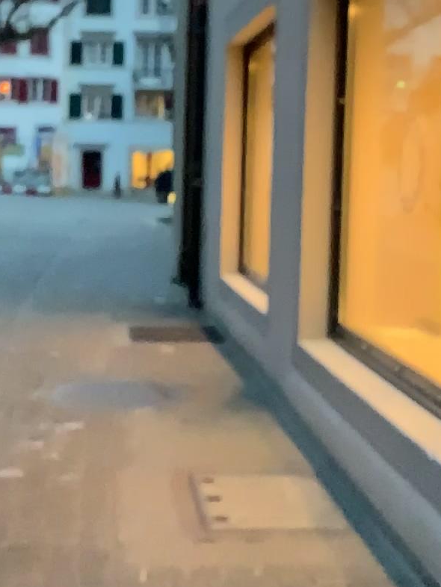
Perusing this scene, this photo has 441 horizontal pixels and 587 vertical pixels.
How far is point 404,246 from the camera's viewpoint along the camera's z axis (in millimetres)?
4527

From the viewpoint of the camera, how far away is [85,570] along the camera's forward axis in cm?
344

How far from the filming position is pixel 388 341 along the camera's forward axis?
4660 millimetres

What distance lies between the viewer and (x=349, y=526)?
394 centimetres

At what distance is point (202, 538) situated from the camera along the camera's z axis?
3.74 meters
